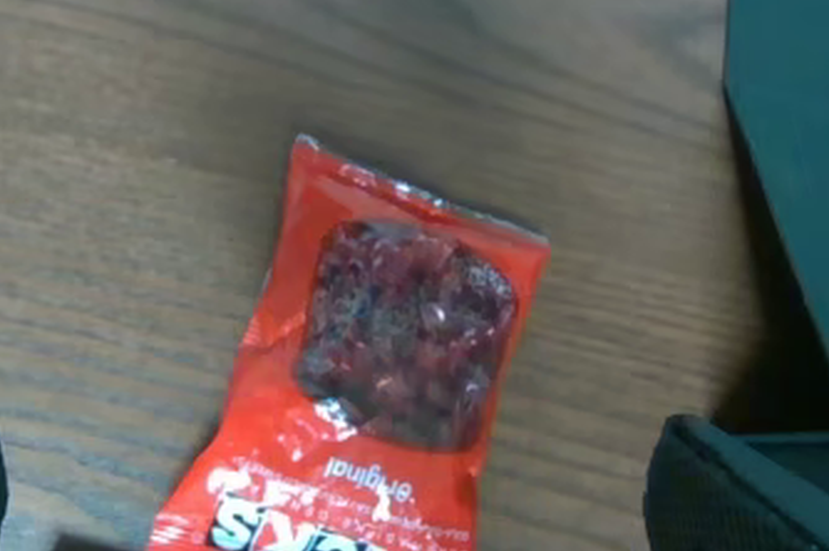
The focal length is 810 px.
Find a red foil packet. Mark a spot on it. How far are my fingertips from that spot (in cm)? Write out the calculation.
Where the fingertips would meet: pixel (312, 455), depth: about 9.5 cm
Red foil packet: pixel (316, 519), depth: about 27.1 cm
Forward = object depth - fingertip depth = 27.1 - 9.5 = 17.6 cm
Right of the fingertips: about 0.0 cm
Down from the fingertips: about 8.4 cm
Total distance = sqrt(forward^2 + right^2 + down^2) = sqrt(17.6^2 + 0.0^2 + 8.4^2) = 19.5 cm
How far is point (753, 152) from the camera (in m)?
0.352
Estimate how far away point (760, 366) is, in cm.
33.9
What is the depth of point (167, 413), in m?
0.298
